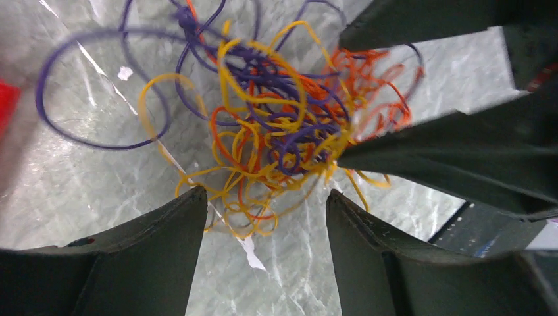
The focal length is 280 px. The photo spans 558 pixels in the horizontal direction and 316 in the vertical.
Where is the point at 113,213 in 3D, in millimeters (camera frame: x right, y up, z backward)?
(-90, -30, -155)

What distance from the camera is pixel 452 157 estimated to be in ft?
0.339

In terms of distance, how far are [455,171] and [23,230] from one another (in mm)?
204

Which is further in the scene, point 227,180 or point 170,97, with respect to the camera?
point 227,180

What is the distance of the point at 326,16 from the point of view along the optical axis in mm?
185

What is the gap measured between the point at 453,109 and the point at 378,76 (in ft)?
0.306

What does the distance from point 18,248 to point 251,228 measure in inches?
4.84

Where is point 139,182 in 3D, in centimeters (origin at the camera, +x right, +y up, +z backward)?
(-7.7, -1.3, -15.7)

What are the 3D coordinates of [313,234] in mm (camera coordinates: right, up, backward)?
(26, -56, -213)

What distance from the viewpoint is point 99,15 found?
0.446 feet

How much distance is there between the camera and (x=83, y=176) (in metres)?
0.146

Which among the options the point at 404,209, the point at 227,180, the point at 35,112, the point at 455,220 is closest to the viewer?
the point at 35,112

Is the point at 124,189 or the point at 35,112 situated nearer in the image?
the point at 35,112

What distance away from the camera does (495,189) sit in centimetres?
11.5

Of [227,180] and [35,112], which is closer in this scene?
[35,112]

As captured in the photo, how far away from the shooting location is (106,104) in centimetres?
14.4

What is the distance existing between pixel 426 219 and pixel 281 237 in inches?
5.91

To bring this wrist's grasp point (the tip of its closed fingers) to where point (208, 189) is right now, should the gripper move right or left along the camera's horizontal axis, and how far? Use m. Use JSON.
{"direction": "left", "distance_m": 0.037}

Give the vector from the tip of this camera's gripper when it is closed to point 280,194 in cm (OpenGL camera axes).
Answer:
(0.8, -0.6, -4.5)

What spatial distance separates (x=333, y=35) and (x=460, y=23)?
0.248ft

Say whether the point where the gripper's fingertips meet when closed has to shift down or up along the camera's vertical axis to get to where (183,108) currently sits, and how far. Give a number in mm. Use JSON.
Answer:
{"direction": "up", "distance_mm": 46}

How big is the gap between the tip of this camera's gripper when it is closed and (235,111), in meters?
0.053

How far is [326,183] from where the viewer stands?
20.8 centimetres

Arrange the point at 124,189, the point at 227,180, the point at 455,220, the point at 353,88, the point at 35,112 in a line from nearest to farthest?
1. the point at 35,112
2. the point at 124,189
3. the point at 227,180
4. the point at 353,88
5. the point at 455,220

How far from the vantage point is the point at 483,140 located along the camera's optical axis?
0.273ft

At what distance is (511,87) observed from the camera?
28.0 centimetres

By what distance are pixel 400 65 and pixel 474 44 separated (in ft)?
0.291
